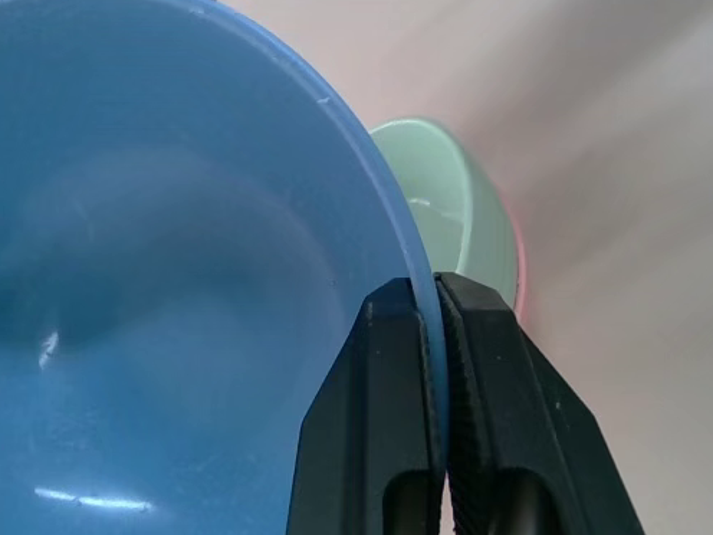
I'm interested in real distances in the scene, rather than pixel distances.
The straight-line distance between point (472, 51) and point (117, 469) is 0.291 meters.
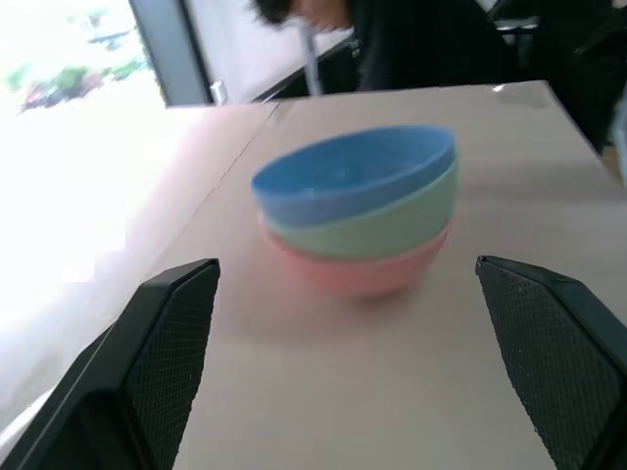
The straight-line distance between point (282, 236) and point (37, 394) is 0.193 meters.
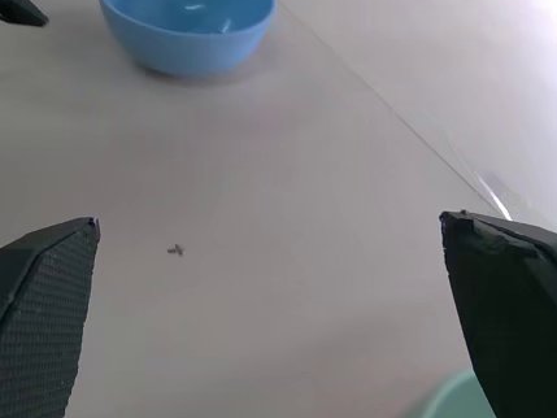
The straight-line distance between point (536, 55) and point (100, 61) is 0.427 meters.
